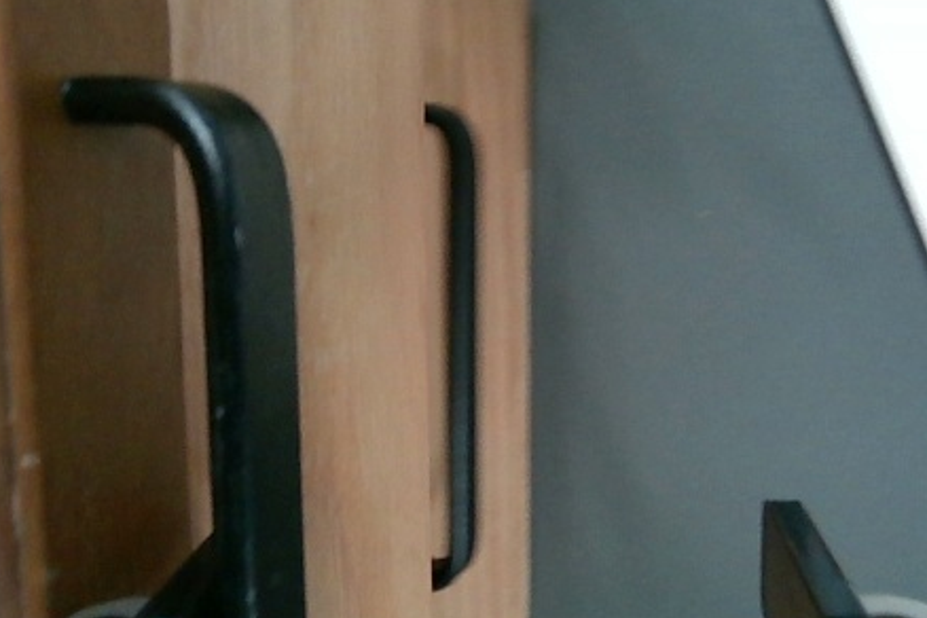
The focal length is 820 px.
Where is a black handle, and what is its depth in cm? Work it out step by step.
Pixel: (462, 263)
Edge pixels: (451, 108), (457, 576)
Size in pixels = √((457 − 451)² + (576 − 108)²) = 468 px
Real size ≈ 16.5 cm
Depth = focal length × real size ÷ size in pixels = 820 × 16.5 ÷ 468 = 28.9 cm
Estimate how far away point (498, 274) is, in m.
0.369
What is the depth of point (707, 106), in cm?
36.9
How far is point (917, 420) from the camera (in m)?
0.352
